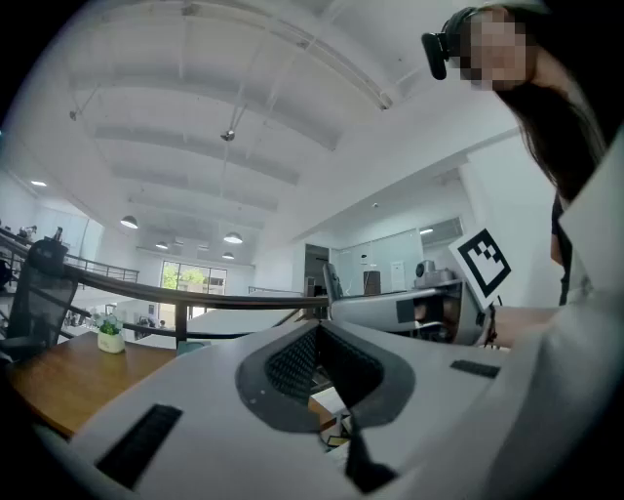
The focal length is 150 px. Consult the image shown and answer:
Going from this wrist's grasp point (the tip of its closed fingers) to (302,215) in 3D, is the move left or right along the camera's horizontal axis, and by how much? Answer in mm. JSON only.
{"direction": "left", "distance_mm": 272}

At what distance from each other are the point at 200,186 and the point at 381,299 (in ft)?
15.98

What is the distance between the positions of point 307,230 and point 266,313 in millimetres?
1808

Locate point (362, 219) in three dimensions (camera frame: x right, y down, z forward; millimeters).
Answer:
(1198, -778, 3561)

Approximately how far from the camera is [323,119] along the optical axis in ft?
6.79

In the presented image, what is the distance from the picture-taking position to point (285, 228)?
3862mm

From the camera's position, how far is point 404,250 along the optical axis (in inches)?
119.88

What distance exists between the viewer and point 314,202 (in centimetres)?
290.4

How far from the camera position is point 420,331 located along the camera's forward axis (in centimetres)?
11.3

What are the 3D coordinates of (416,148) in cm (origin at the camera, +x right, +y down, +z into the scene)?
(113.0, -112.0, 124.2)

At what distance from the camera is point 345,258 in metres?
4.35

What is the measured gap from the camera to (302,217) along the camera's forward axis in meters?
3.23

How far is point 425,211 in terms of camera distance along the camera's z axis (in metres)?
2.67

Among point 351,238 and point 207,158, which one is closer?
point 207,158

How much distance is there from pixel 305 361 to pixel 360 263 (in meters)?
4.05

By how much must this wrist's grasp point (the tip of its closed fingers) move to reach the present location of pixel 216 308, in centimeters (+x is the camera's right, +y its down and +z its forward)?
(-55.5, 27.2, 59.6)

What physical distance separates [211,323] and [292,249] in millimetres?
2521

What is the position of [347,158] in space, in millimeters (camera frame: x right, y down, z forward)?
(551, -1528, 2199)

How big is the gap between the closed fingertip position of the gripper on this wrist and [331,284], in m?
0.05

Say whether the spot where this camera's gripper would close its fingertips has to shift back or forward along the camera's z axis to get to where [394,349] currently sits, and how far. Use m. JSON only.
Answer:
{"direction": "back", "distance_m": 0.049}

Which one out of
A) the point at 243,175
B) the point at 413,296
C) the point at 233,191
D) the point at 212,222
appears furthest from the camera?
the point at 212,222

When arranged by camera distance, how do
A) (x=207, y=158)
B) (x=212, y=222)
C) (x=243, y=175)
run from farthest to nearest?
(x=212, y=222)
(x=243, y=175)
(x=207, y=158)

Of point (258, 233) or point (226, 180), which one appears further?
point (258, 233)

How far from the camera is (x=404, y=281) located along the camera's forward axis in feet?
9.55

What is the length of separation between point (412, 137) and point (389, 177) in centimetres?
57.0

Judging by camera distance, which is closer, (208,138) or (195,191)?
(208,138)

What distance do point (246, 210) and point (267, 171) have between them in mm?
1784
